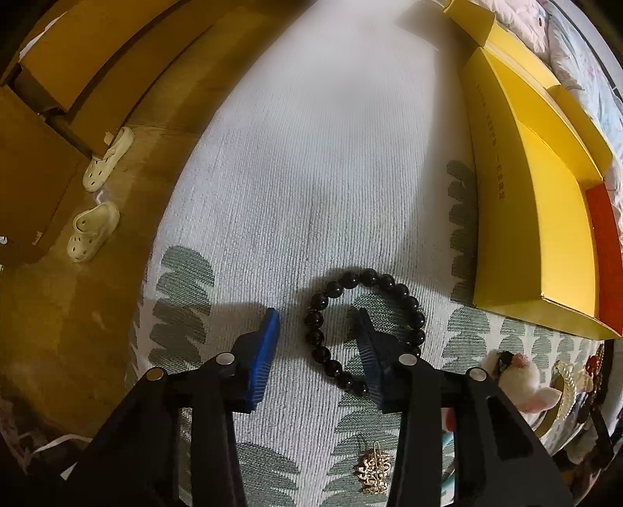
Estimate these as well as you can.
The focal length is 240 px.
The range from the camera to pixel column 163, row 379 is 2.5 inches.
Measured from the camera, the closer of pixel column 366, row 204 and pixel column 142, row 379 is pixel column 142, row 379.
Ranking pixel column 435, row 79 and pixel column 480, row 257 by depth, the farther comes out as pixel column 435, row 79.
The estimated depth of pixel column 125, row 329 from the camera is 19.9 inches.
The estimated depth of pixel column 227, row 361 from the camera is 3.0 inches.
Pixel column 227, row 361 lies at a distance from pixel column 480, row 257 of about 5.9 inches.
